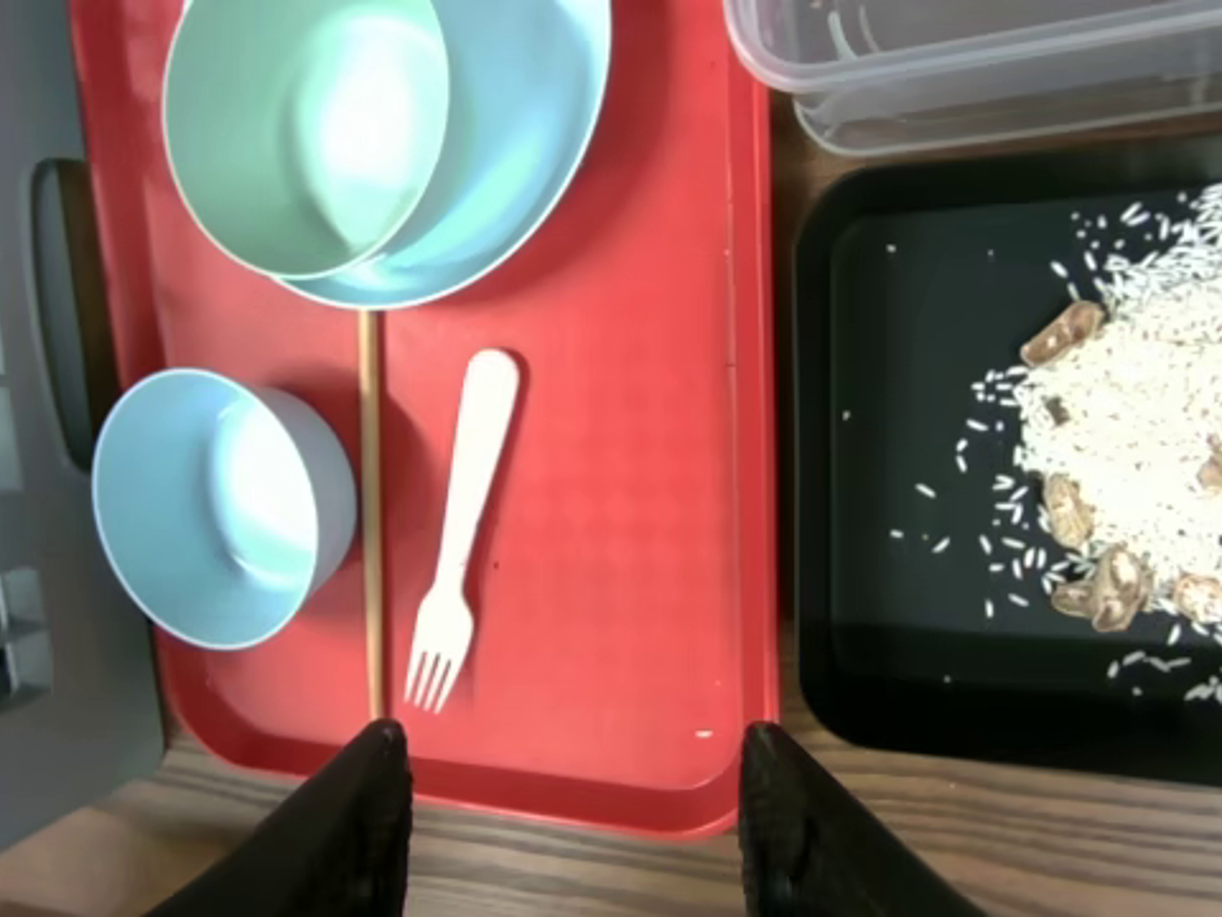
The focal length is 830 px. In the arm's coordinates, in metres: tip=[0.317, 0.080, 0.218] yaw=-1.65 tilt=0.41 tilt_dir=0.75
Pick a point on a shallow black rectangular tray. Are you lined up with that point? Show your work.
Shallow black rectangular tray: at (933, 238)
Going straight down, the gripper lands at: (759, 468)
Error right in the picture ≈ 0.053 m
Error up in the picture ≈ 0.078 m
Picture right, in the arm's axes = (cos(yaw), sin(yaw)) = (cos(-1.65), sin(-1.65)) = (-0.079, -0.997)
Picture up, in the arm's axes = (-sin(yaw), cos(yaw)) = (0.997, -0.079)
Move = error right * picture right + error up * picture up = 0.053 * (-0.079, -0.997) + 0.078 * (0.997, -0.079) = (0.074, -0.059) m
New position = tip + move = (0.317, 0.080) + (0.074, -0.059) = (0.391, 0.021) m
Length of the move = sqrt(0.074^2 + (-0.059)^2) = 0.095 m
Lined up (within 0.02 m)? 0.095 >= 0.02, so no
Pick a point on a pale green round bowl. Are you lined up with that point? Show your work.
Pale green round bowl: at (306, 80)
Going straight down, the gripper lands at: (759, 468)
Error right in the picture ≈ -0.186 m
Error up in the picture ≈ 0.149 m
Picture right, in the arm's axes = (cos(yaw), sin(yaw)) = (cos(-1.65), sin(-1.65)) = (-0.079, -0.997)
Picture up, in the arm's axes = (-sin(yaw), cos(yaw)) = (0.997, -0.079)
Move = error right * picture right + error up * picture up = -0.186 * (-0.079, -0.997) + 0.149 * (0.997, -0.079) = (0.163, 0.174) m
New position = tip + move = (0.317, 0.080) + (0.163, 0.174) = (0.480, 0.254) m
Length of the move = sqrt(0.163^2 + 0.174^2) = 0.238 m
Lined up (within 0.02 m)? 0.238 >= 0.02, so no
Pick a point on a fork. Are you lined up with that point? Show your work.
Fork: at (441, 638)
Going straight down, the gripper lands at: (759, 468)
Error right in the picture ≈ -0.134 m
Error up in the picture ≈ -0.085 m
Picture right, in the arm's axes = (cos(yaw), sin(yaw)) = (cos(-1.65), sin(-1.65)) = (-0.079, -0.997)
Picture up, in the arm's axes = (-sin(yaw), cos(yaw)) = (0.997, -0.079)
Move = error right * picture right + error up * picture up = -0.134 * (-0.079, -0.997) + (-0.085) * (0.997, -0.079) = (-0.074, 0.140) m
New position = tip + move = (0.317, 0.080) + (-0.074, 0.140) = (0.243, 0.220) m
Length of the move = sqrt((-0.074)^2 + 0.140^2) = 0.158 m
Lined up (within 0.02 m)? 0.158 >= 0.02, so no
